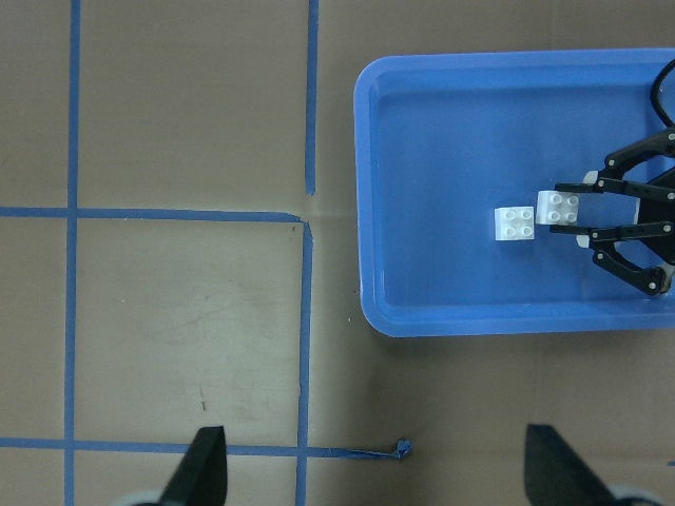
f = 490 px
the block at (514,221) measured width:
3.6 cm
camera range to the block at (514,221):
47.2 cm
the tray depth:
48.9 cm
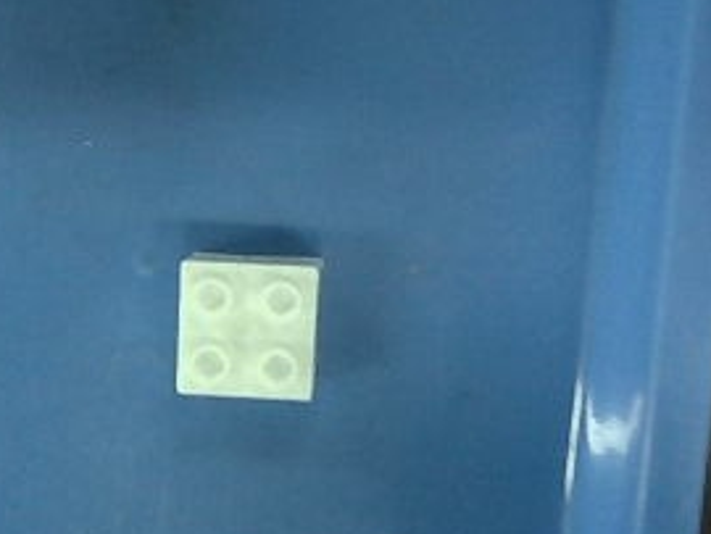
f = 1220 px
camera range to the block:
28.2 cm
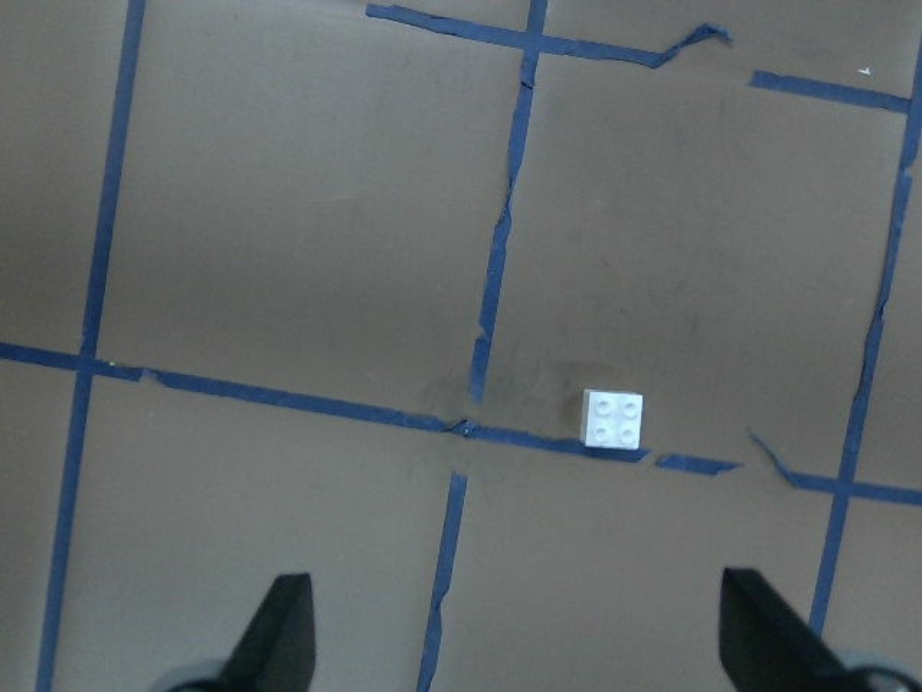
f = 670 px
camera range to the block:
39.6 cm
